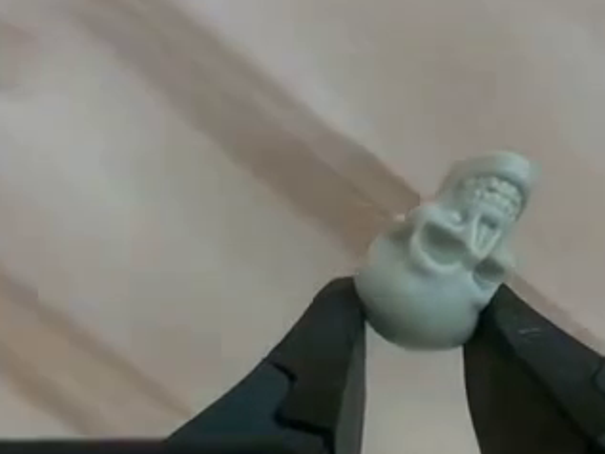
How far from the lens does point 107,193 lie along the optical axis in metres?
0.14

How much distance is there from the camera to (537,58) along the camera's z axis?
0.378ft

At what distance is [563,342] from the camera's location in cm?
7.8

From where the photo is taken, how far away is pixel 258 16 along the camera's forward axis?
125 millimetres

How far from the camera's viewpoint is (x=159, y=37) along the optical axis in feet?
0.43

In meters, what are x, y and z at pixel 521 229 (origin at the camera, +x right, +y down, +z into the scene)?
(0.045, 0.001, 0.123)

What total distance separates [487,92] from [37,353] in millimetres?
119

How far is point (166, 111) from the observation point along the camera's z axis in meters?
0.13

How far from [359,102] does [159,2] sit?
0.05m

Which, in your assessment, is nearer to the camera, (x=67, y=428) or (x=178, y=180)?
(x=178, y=180)

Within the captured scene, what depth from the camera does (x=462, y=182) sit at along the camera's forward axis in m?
0.10

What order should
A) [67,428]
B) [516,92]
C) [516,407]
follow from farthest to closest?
[67,428] → [516,92] → [516,407]

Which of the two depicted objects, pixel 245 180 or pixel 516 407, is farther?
pixel 245 180

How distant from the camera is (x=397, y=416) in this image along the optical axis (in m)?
0.14

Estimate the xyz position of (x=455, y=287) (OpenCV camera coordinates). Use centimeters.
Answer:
(2.4, 0.9, 9.5)

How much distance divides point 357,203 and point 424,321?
0.133ft

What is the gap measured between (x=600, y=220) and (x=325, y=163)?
0.06m

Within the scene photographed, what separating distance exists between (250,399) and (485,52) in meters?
0.08

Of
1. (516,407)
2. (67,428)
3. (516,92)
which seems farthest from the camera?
(67,428)

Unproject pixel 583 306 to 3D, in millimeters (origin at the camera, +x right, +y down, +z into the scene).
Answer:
(58, 16, 124)

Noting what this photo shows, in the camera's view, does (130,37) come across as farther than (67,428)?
No

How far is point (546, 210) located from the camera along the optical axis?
12.1cm

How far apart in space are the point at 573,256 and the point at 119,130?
0.10 metres
